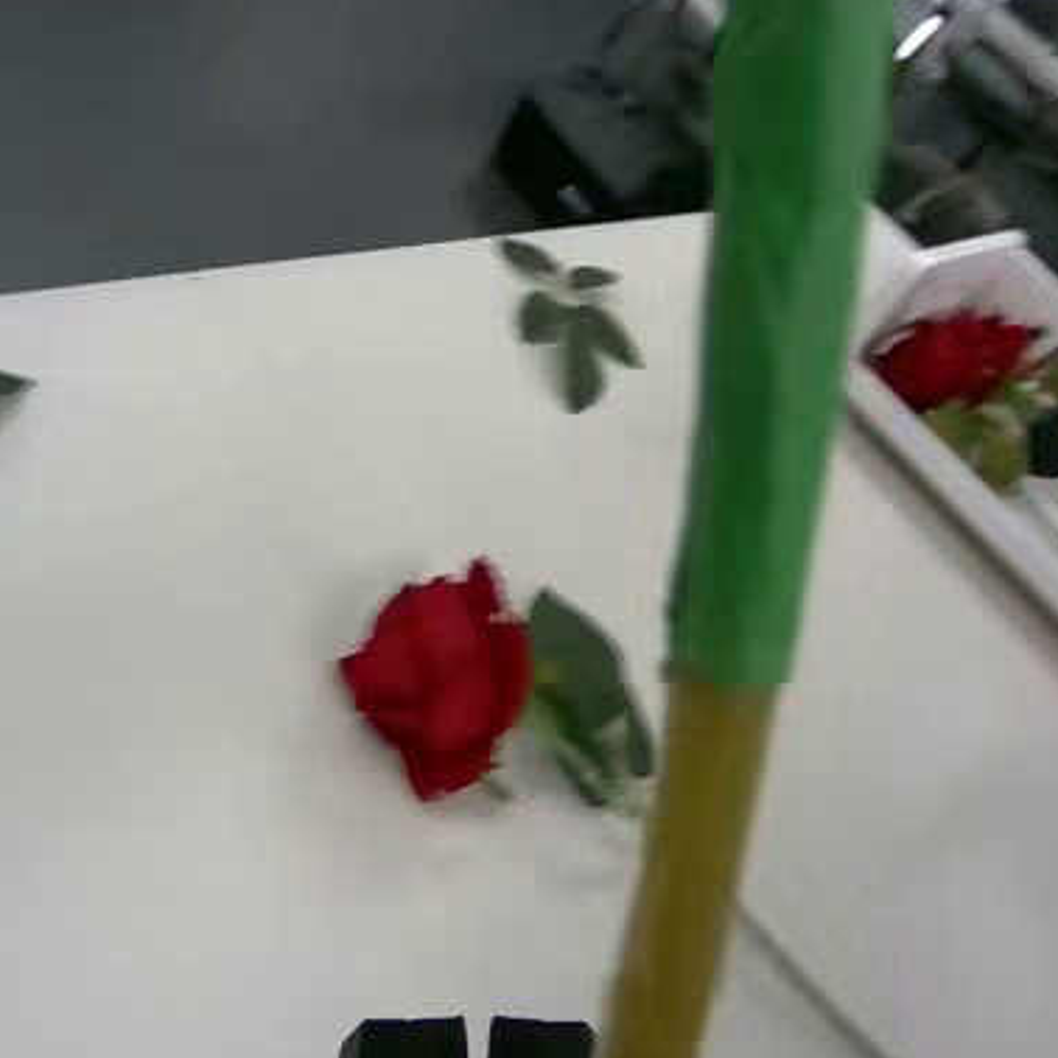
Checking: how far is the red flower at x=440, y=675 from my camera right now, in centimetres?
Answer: around 40.9 centimetres
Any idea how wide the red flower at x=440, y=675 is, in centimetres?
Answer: around 7.0 centimetres
